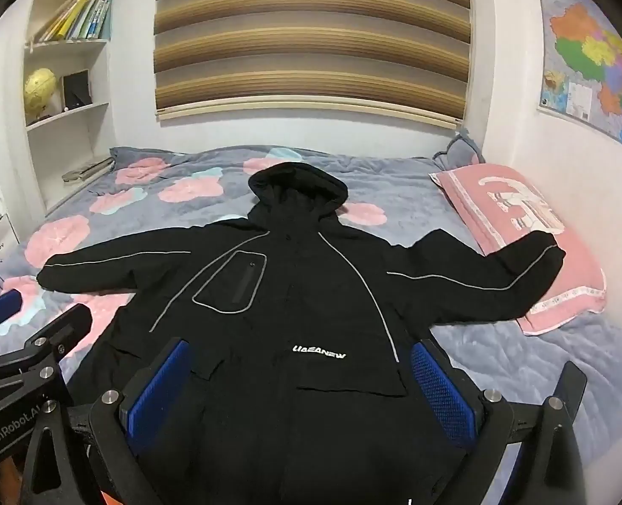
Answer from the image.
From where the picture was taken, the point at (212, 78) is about 0.873 m away.
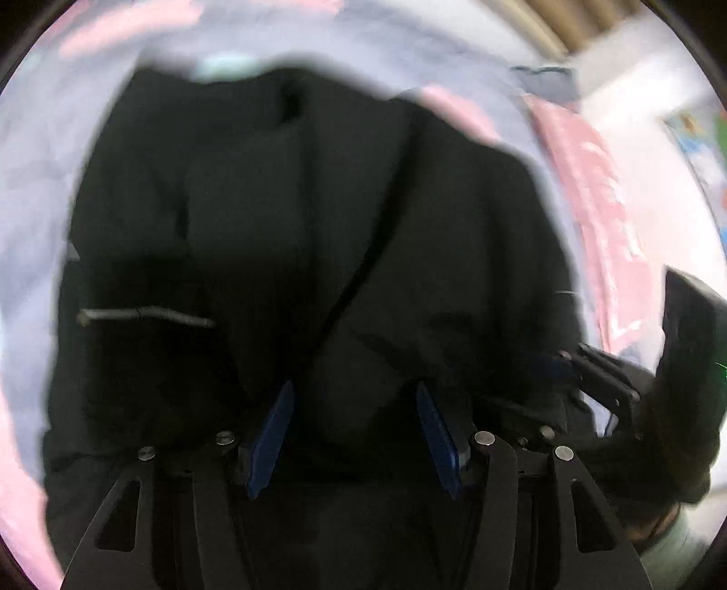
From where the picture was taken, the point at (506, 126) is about 0.433 m away.
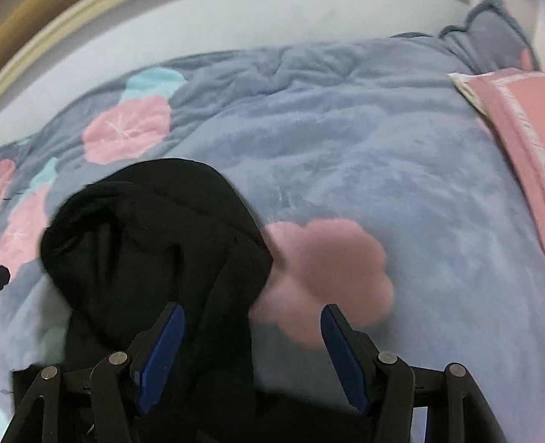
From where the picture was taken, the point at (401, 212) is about 0.275 m away.
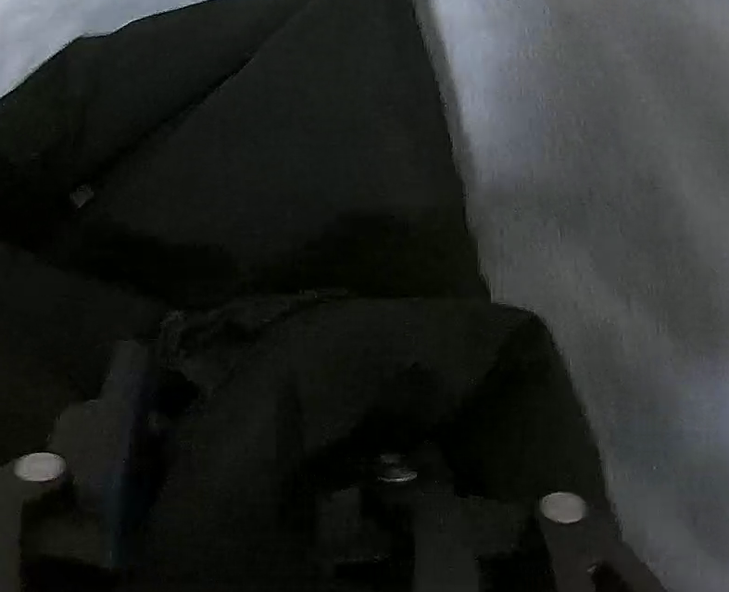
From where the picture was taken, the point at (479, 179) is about 0.179 m away.
